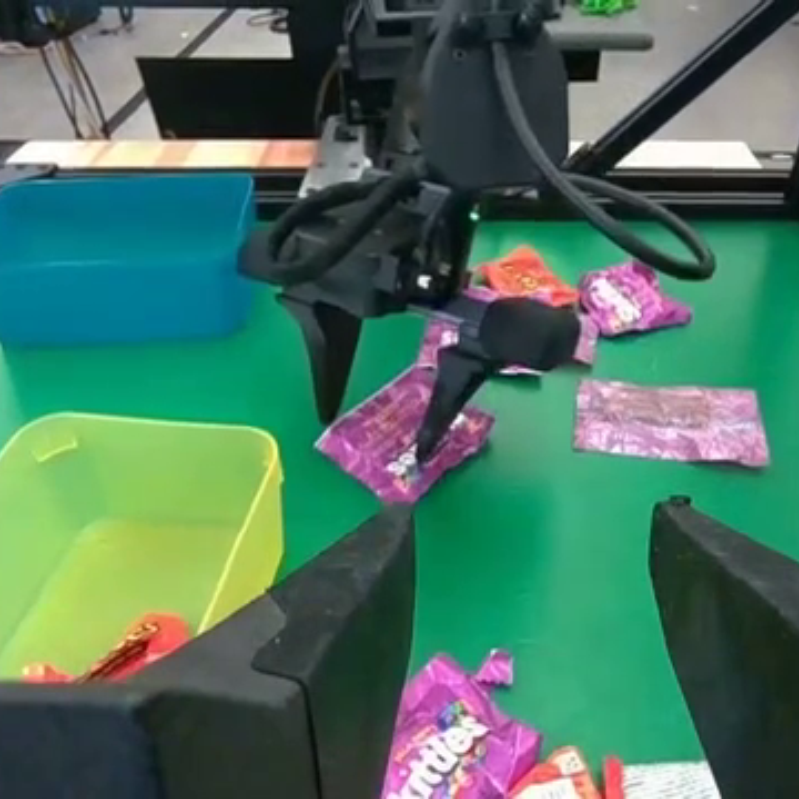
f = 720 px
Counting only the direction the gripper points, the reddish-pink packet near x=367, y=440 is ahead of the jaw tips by 0.29 m.
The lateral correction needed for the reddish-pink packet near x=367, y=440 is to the left.
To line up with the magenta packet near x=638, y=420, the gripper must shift right.
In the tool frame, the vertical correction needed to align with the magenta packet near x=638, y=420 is 0.10 m down.
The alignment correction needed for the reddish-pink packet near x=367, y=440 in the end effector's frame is 0.07 m to the left and 0.10 m down.
